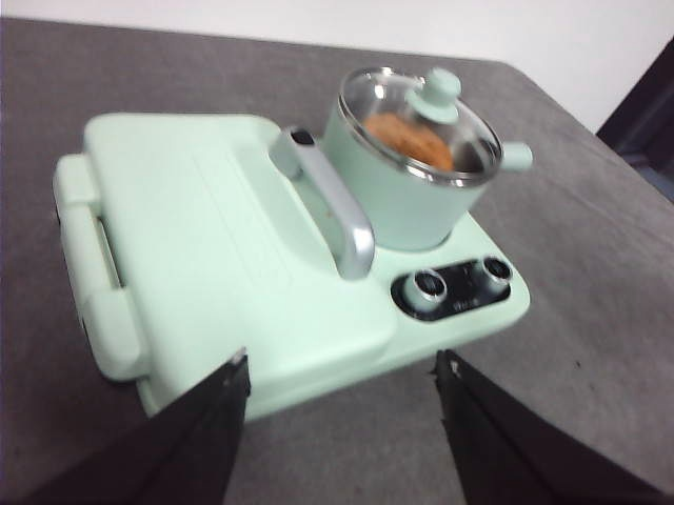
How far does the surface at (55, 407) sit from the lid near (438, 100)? 0.357 m
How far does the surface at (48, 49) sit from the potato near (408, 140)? 0.434 m
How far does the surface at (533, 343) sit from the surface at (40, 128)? 0.532 m
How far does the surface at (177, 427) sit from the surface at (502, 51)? 1.130 m
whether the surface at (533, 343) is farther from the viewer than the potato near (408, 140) yes
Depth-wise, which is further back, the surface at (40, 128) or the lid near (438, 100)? the surface at (40, 128)
